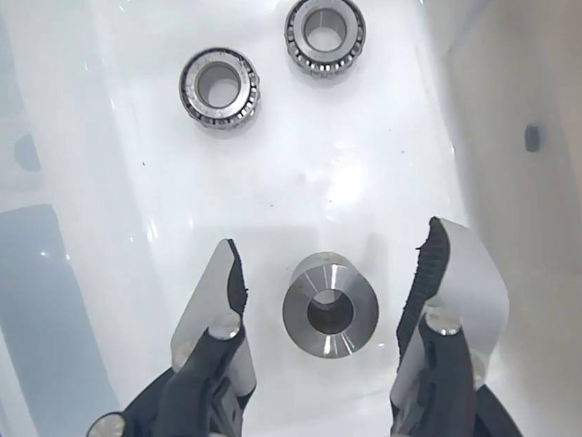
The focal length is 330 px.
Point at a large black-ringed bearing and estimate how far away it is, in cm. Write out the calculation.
Location: (313, 11)
Edge pixels: (296, 61), (354, 4)
Size in the image = √((354 - 296)² + (61 - 4)²) = 81 px
True size ≈ 3.8 cm
Depth = focal length × true size / size in the image = 330 × 3.8 / 81 = 15.5 cm
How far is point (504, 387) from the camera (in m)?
0.178
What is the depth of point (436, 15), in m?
0.161
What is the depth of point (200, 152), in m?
0.174
